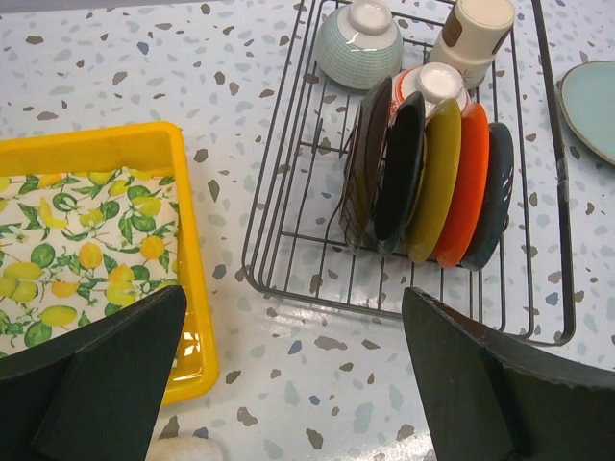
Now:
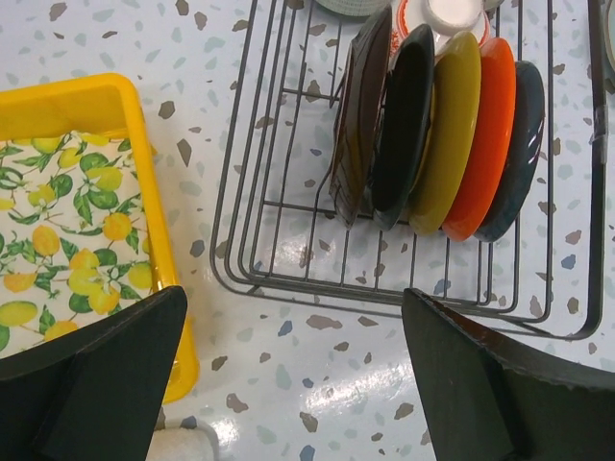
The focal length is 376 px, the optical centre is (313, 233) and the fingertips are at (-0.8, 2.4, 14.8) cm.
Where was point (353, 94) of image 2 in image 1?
[361, 143]
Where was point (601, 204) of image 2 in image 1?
[567, 237]
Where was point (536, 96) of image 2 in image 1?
[507, 148]
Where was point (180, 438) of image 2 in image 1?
[193, 444]
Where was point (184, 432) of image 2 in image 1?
[197, 440]
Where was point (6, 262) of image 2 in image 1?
[55, 272]
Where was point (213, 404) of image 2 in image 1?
[225, 417]
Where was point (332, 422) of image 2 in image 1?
[337, 440]
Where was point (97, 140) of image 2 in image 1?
[142, 176]
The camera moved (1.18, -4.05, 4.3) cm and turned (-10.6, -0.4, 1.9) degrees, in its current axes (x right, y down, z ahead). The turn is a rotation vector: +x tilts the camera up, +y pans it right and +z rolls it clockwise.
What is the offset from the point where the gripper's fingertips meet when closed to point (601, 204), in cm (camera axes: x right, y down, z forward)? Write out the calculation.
In image 1: (567, 237)
Lens distortion: small
Corrected for the turn = (567, 237) rotated by (10.6, 0.4, -1.9) degrees = (574, 158)
Disparity in y = 158 − 204 = -46 px
Pixels from centre = 158 − 233 = -75 px
Depth = (focal length × move down − pixels from centre × move ahead) ÷ disparity = (376 × (-4.05) − (-75) × 4.3) ÷ (-46) = (-1522.8 − (-322.5)) ÷ (-46) = -1200.3 ÷ (-46) = 26.1 cm
Right of the camera ≈ 20.3 cm
Down from the camera ≈ -2.1 cm
Offset = (right, down, depth) − fingertips = (20.3, -2.1, 26.1) − (-0.8, 2.4, 14.8) = (21.1, -4.5, 11.3) cm
Would the fingertips close on that exact spot? no
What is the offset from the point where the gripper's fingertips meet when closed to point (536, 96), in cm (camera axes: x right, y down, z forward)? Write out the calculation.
In image 1: (507, 148)
Lens distortion: small
Corrected for the turn = (507, 148) rotated by (10.6, 0.4, -1.9) degrees = (519, 63)
Disparity in y = 63 − 96 = -33 px
Pixels from centre = 63 − 233 = -170 px
Depth = (focal length × move down − pixels from centre × move ahead) ÷ disparity = (376 × (-4.05) − (-170) × 4.3) ÷ (-33) = (-1522.8 − (-731)) ÷ (-33) = -791.8 ÷ (-33) = 24.0 cm
Right of the camera ≈ 14.5 cm
Down from the camera ≈ -8.8 cm
Offset = (right, down, depth) − fingertips = (14.5, -8.8, 24.0) − (-0.8, 2.4, 14.8) = (15.3, -11.2, 9.2) cm
Would the fingertips close on that exact spot? no
